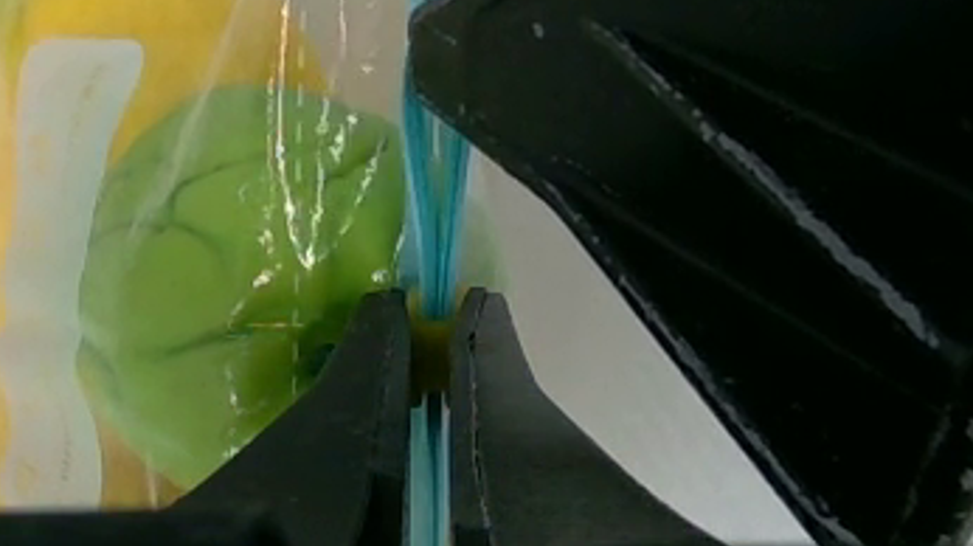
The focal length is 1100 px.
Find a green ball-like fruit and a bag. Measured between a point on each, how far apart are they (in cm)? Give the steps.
Green ball-like fruit: at (251, 215), depth: about 14.7 cm
Bag: at (170, 187), depth: about 15.0 cm
Offset across the image: about 1.2 cm
Depth offset = 15.0 - 14.7 = 0.3 cm
Total distance = sqrt(offset across the image^2 + depth offset^2) = sqrt(1.2^2 + 0.3^2) = 1.2 cm
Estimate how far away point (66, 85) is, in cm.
18.2
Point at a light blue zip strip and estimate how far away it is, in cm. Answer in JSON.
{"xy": [426, 209], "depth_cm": 14.3}
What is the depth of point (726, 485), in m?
0.281
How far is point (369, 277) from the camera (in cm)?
14.9
